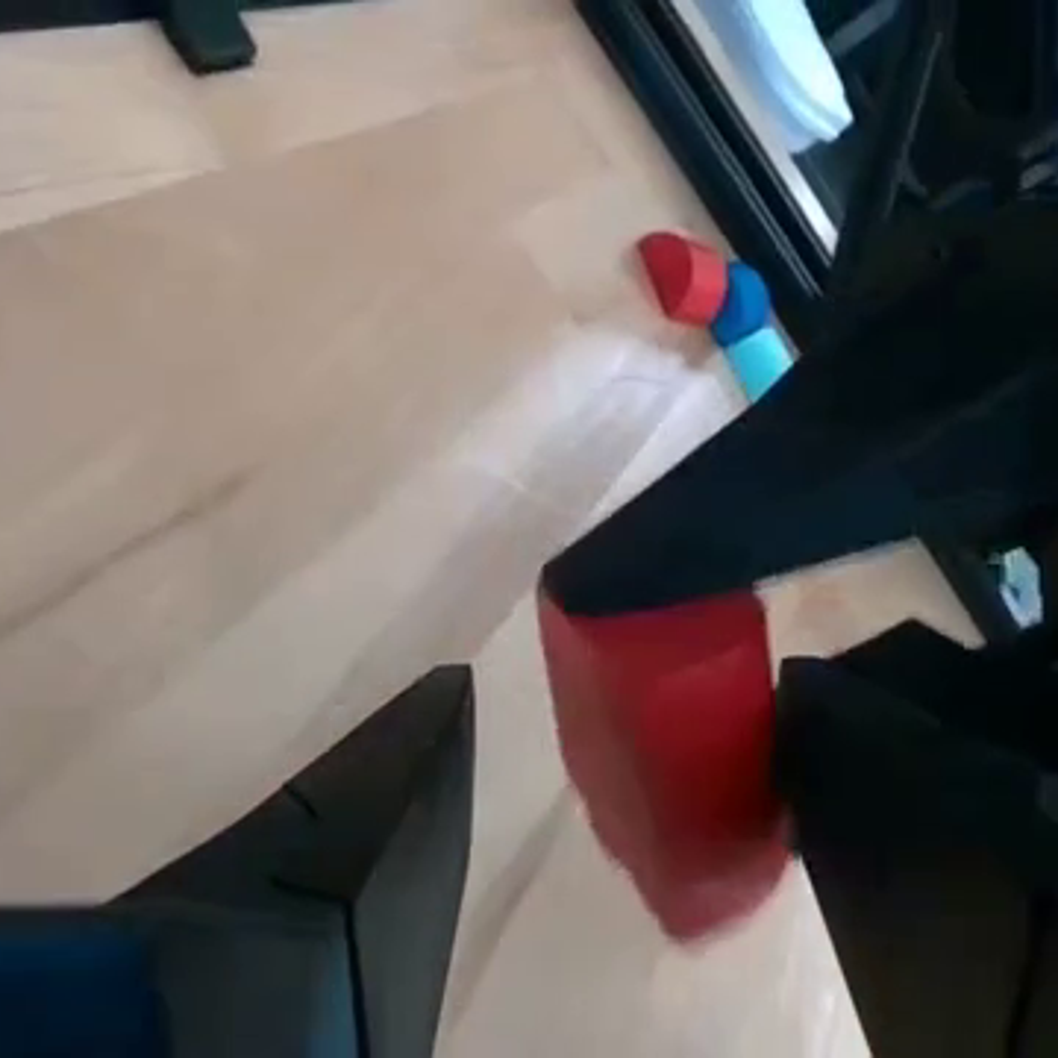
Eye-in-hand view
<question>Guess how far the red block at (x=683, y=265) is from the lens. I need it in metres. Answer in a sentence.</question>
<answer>Relative to the camera, the red block at (x=683, y=265) sits at a depth of 0.394 m.</answer>
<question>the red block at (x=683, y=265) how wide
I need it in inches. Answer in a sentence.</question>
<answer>The real width of the red block at (x=683, y=265) is roughly 1.3 in.</answer>
